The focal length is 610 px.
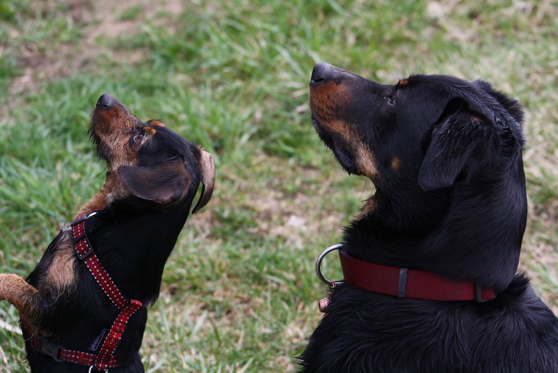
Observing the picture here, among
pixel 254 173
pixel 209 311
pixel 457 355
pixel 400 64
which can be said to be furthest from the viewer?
pixel 400 64

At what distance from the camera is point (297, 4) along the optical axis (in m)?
6.86

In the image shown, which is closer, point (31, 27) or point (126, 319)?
point (126, 319)

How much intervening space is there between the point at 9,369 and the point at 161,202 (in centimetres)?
150

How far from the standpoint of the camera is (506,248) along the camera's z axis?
2.67 meters

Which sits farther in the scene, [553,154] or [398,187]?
[553,154]

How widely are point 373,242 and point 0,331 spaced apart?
7.78 feet

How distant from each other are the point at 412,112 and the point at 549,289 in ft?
8.06

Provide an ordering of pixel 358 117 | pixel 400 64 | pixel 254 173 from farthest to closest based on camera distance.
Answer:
pixel 400 64 → pixel 254 173 → pixel 358 117

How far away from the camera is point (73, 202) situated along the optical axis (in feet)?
14.9

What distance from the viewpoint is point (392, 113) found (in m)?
2.98

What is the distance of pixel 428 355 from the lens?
8.59 feet

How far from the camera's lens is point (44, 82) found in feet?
20.0

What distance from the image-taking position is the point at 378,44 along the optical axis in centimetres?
677

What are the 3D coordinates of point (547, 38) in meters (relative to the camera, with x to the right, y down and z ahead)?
(3.06, -1.69, 6.99)

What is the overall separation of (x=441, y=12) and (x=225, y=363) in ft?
16.9

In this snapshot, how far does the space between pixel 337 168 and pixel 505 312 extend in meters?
3.12

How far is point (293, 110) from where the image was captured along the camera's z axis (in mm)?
6098

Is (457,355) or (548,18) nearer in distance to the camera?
(457,355)

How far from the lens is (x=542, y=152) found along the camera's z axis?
224 inches

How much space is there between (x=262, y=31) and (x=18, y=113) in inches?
105

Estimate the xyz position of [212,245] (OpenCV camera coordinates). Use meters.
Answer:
(-0.51, 0.46, 4.76)

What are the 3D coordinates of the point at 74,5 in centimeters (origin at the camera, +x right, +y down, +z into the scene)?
(-235, -208, 704)
